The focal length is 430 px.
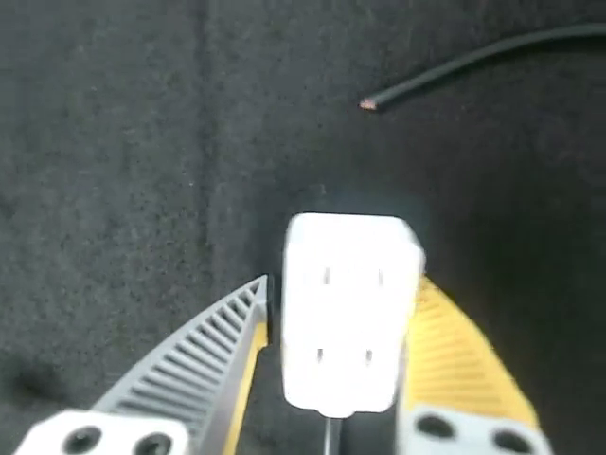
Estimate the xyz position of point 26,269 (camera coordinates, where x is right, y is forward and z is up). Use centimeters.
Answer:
(-6.7, 10.9, -1.2)

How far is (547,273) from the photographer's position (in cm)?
10.4

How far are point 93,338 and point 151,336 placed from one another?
16 mm

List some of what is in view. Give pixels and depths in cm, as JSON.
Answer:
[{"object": "white plastic outlet block", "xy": [345, 313], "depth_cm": 9.2}]

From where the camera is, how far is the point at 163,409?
81mm

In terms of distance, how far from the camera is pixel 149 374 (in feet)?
0.289

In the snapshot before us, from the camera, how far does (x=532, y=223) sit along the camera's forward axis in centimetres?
10.0

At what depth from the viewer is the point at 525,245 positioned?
102 millimetres

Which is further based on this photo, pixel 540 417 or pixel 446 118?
pixel 540 417

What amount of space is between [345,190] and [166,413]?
59 mm

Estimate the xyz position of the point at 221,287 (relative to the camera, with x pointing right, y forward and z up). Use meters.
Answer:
(-0.018, 0.109, -0.017)

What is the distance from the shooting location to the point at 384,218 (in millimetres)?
100

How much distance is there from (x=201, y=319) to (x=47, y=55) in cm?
6.6

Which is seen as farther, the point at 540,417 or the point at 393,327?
the point at 540,417

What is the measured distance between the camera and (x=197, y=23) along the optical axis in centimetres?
8.7

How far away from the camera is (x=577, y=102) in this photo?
0.090 m

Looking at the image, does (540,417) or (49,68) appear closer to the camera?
(49,68)

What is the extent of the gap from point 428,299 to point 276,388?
0.049 meters
